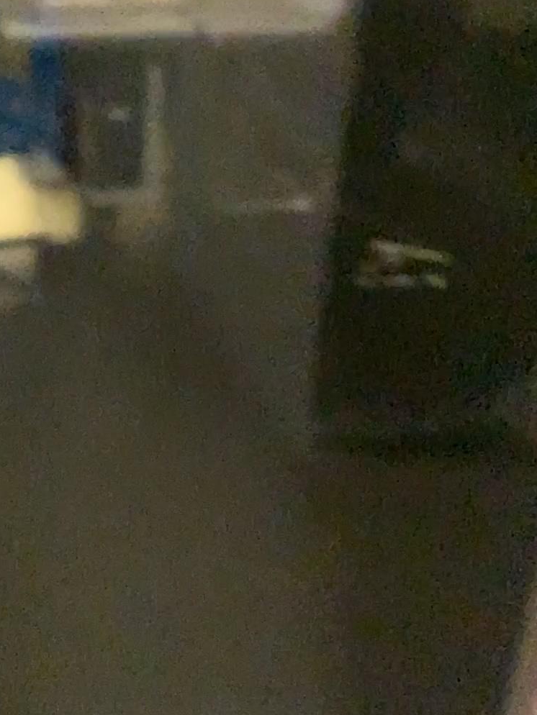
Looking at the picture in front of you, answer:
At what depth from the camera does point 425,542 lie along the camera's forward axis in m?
2.45

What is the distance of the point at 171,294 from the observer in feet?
11.1

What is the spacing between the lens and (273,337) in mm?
3200

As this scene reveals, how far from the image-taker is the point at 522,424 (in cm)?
286

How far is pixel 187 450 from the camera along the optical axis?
8.72 ft

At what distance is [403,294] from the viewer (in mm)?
3527

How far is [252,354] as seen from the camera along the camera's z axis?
3106mm

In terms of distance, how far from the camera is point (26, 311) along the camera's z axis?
3148mm

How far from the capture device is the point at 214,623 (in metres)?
2.15

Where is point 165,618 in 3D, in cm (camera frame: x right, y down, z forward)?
(-18, 47, 215)
